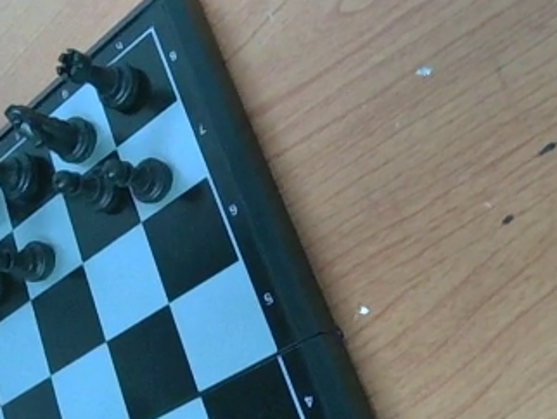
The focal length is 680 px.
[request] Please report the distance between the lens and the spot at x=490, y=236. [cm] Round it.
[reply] about 19cm
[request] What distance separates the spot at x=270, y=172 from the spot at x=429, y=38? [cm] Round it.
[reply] about 7cm
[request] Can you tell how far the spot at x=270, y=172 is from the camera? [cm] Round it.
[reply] about 23cm
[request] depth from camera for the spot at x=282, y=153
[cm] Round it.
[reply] about 23cm
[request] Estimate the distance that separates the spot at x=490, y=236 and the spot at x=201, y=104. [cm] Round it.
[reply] about 10cm
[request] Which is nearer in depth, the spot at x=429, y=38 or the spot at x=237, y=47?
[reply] the spot at x=429, y=38
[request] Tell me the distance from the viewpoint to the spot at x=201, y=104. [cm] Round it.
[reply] about 23cm
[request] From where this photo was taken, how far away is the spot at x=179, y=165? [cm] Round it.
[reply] about 23cm
